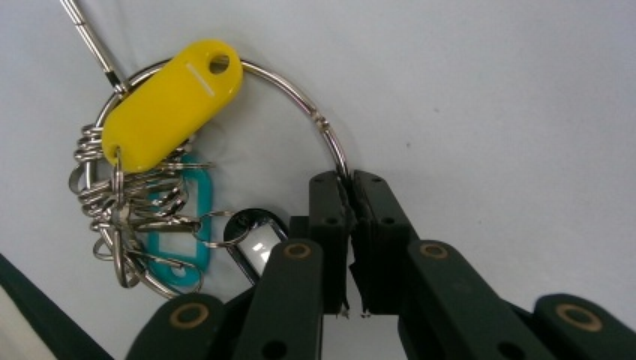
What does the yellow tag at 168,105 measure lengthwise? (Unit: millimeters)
49 mm.
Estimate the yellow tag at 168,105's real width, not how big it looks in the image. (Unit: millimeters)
20 mm.
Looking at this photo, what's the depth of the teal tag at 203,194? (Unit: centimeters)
10.9 cm.
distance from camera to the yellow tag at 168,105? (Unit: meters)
0.091 m.
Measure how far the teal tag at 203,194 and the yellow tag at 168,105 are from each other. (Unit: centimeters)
3.1 cm.
